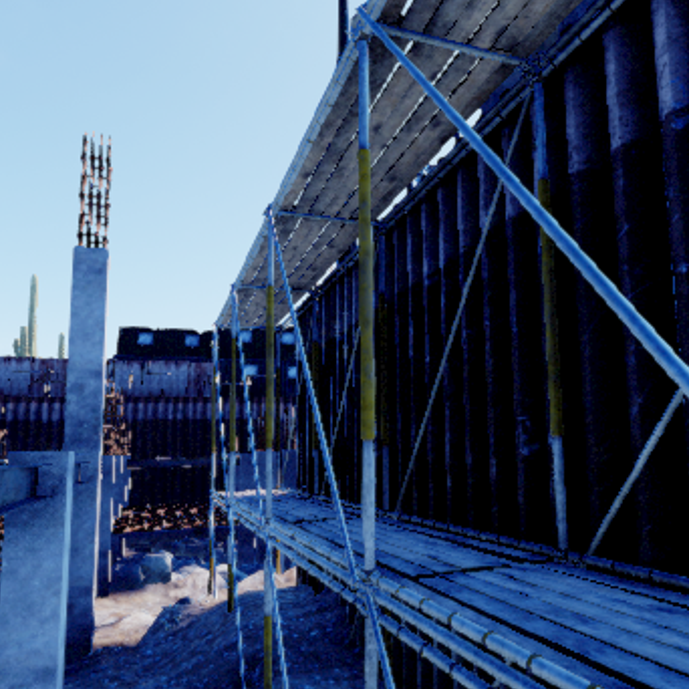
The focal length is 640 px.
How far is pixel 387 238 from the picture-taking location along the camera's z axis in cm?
916

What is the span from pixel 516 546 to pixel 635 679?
141 inches

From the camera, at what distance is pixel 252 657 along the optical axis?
32.4 feet

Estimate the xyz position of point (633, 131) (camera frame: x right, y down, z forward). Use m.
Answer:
(2.01, -1.47, 4.25)

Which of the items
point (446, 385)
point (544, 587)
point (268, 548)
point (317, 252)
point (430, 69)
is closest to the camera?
point (544, 587)

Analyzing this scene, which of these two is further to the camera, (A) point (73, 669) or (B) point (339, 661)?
(A) point (73, 669)

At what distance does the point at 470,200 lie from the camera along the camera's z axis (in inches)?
264

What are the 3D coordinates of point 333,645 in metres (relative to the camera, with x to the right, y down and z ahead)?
(-0.11, 4.59, 9.82)

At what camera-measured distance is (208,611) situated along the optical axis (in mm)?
12341

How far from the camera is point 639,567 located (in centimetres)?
377

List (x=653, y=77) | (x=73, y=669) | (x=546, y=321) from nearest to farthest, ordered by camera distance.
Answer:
(x=653, y=77)
(x=546, y=321)
(x=73, y=669)

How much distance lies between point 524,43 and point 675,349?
2714 mm

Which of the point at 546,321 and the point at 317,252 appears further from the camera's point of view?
the point at 317,252

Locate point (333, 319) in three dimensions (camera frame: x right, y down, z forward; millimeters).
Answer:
(-121, -445, 11938)

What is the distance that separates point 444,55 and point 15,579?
7.22 meters

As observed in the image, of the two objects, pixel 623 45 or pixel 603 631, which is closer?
pixel 603 631

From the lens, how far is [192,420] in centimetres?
3758

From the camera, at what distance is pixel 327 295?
492 inches

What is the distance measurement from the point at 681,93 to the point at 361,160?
214 cm

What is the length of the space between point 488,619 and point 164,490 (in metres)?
35.7

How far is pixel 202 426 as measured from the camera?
124 feet

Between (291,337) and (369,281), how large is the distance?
40554 mm

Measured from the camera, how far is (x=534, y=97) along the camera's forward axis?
5.15 meters
